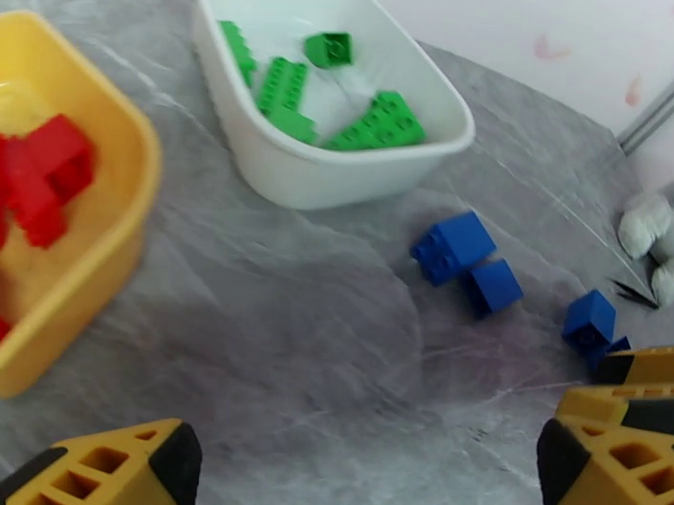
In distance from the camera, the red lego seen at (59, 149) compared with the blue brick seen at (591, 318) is closer.
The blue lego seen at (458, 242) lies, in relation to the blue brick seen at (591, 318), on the left side of it in the image.
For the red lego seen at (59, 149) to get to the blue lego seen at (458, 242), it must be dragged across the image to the right.
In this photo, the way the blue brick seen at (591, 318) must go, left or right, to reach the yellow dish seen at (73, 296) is left.
